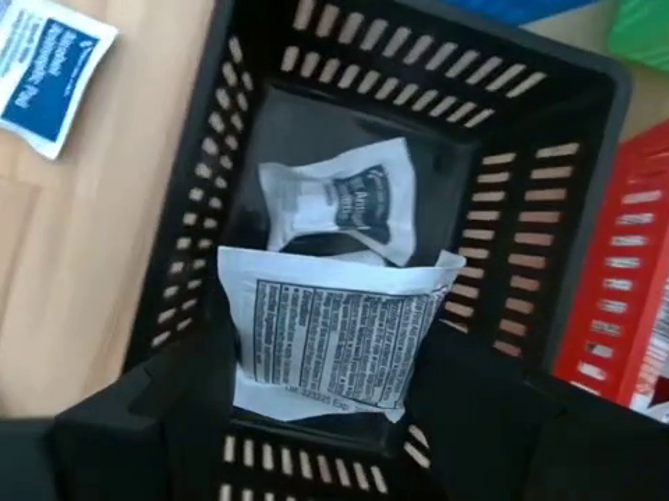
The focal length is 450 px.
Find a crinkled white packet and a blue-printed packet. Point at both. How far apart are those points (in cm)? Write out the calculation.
Crinkled white packet: at (347, 195), depth: about 16.1 cm
Blue-printed packet: at (28, 48), depth: about 15.3 cm
Difference in the image plane: about 12.1 cm
Depth difference = 16.1 - 15.3 = 0.8 cm
Distance = sqrt(difference in the image plane^2 + depth difference^2) = sqrt(12.1^2 + 0.8^2) = 12.1 cm
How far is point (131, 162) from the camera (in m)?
0.160
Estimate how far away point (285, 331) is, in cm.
9.3
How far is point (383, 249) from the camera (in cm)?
16.5
